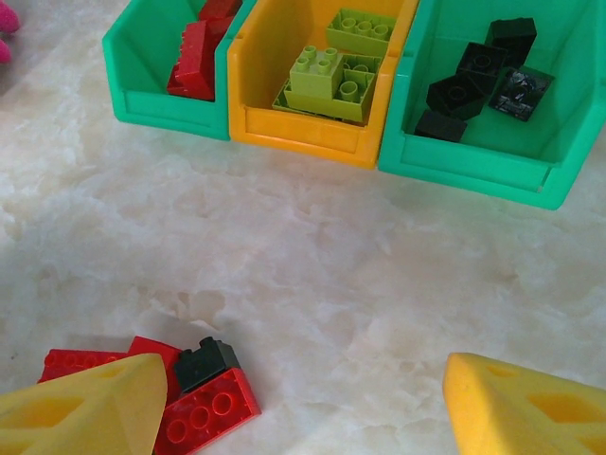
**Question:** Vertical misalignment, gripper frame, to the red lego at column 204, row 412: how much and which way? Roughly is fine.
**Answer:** 13 centimeters down

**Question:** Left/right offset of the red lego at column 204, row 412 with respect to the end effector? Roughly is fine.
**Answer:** 6 centimeters left

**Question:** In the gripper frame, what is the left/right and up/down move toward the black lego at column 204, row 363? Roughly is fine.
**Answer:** 6 centimeters left; 10 centimeters down

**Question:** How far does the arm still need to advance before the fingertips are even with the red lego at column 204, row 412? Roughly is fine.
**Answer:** 9 centimeters

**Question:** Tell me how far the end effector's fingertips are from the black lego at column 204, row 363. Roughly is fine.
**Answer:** 16 centimeters

